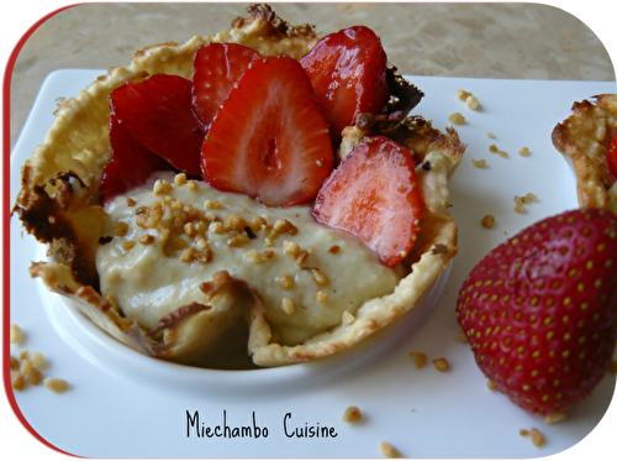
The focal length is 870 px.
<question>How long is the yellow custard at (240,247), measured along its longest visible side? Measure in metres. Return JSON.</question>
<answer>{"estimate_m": 0.066}</answer>
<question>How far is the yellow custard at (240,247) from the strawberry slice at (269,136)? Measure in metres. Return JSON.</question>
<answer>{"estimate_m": 0.033}</answer>
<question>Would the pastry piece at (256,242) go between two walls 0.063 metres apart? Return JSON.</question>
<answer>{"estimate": false}</answer>
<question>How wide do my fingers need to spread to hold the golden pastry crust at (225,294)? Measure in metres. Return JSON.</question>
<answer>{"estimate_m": 0.099}</answer>
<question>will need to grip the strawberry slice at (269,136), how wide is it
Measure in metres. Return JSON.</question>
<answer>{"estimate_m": 0.030}</answer>
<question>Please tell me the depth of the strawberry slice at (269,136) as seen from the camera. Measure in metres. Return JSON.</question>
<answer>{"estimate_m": 0.214}</answer>
